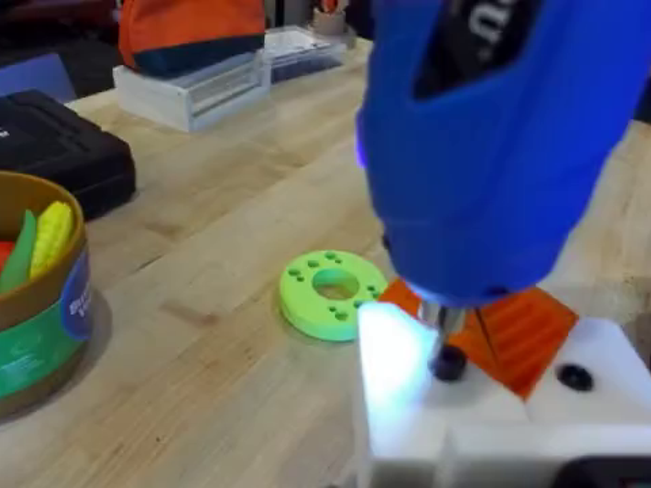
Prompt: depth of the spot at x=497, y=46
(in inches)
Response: around 3.4 in

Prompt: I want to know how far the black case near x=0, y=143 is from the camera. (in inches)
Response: around 16.8 in

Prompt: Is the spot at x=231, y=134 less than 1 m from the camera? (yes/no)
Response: yes

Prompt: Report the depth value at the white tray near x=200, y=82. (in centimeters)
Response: around 60.8 cm

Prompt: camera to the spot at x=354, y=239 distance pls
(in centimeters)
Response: around 47.2 cm

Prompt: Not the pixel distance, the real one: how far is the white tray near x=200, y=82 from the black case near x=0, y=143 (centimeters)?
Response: around 24.5 cm

